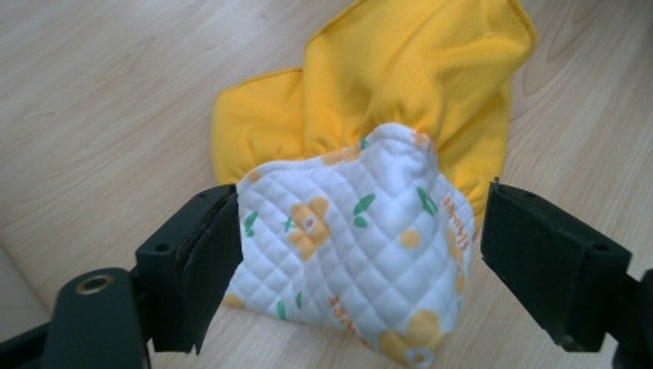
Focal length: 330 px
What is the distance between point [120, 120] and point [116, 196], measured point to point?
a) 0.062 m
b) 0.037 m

a

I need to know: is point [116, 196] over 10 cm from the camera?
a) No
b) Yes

b

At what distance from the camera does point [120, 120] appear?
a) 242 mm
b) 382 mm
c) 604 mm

a

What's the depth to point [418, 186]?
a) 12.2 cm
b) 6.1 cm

a

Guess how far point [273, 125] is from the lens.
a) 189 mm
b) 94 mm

a

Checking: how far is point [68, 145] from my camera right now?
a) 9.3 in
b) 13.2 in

a

